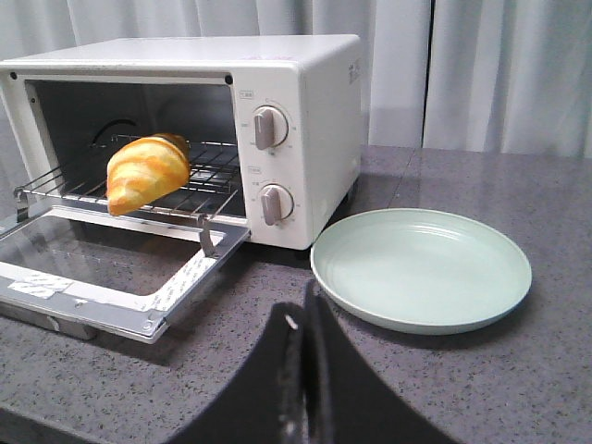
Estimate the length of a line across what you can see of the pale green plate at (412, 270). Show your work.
Physical size: about 18.8 cm
Opposite edges: (311, 260), (530, 282)
Size in the image = sqrt((530 - 311)^2 + (282 - 260)^2) = 220 px
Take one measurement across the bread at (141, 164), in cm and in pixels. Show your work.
Physical size: about 6.5 cm
Opposite edges: (130, 142), (158, 197)
Size in the image = sqrt((158 - 130)^2 + (197 - 142)^2) = 62 px
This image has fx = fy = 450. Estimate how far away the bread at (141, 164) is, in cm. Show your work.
Depth = focal length * physical size / size in the image = 450 * 6.5 / 62 = 47.2 cm
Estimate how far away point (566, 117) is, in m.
0.684
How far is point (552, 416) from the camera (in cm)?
29.9
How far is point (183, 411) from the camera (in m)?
0.320
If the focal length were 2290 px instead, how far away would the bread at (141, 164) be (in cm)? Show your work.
Depth = focal length * physical size / size in the image = 2290 * 6.5 / 62 = 240.1 cm
